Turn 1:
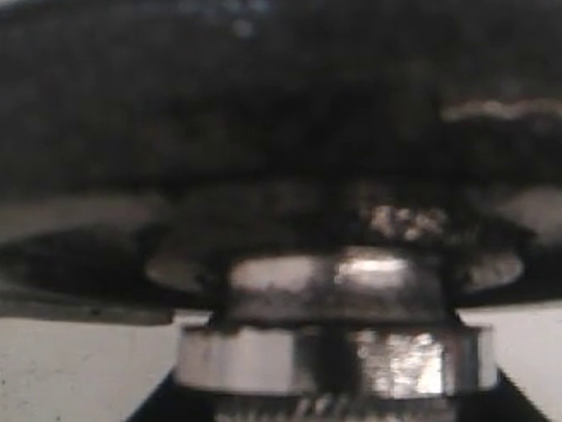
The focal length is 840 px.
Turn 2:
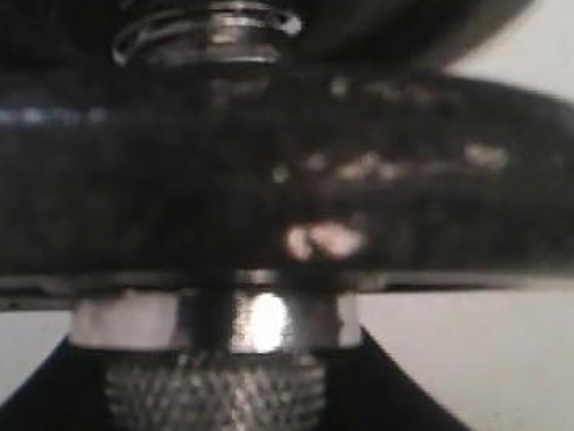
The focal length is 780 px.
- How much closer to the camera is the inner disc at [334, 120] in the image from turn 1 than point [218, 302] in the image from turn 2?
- 2.2 centimetres
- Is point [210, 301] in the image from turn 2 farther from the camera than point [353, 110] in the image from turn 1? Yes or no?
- yes
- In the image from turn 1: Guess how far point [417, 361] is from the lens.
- 7.3 centimetres
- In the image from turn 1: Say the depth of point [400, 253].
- 7.2 centimetres
